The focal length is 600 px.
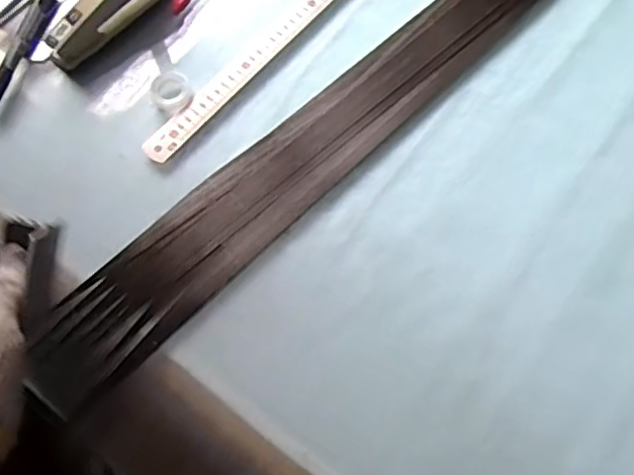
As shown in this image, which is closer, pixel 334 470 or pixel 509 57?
pixel 334 470

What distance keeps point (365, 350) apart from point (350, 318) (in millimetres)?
29

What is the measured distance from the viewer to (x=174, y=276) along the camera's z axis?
512 millimetres

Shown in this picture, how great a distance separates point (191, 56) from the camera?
1.907ft

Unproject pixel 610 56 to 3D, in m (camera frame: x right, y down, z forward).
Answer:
(0.297, -0.184, 0.596)

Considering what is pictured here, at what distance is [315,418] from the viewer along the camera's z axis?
19.14 inches

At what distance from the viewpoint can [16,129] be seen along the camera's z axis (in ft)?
1.842

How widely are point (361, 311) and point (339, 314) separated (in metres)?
0.019

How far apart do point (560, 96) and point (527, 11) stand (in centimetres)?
10.3

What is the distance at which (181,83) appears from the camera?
0.574 meters

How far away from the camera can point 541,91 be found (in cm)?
58.1

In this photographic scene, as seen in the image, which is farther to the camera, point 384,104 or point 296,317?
point 384,104

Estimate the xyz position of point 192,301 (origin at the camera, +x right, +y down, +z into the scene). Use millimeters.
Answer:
(-105, 54, 508)

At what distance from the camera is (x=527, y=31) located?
60.2 centimetres

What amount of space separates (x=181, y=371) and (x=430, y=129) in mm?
314

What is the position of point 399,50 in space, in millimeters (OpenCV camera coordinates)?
(82, -186, 584)

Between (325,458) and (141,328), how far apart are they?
0.600 ft

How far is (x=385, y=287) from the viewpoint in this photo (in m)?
0.525

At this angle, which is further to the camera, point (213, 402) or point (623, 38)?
point (623, 38)

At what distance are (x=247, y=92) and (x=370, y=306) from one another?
9.41 inches

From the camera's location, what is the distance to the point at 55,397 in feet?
1.587
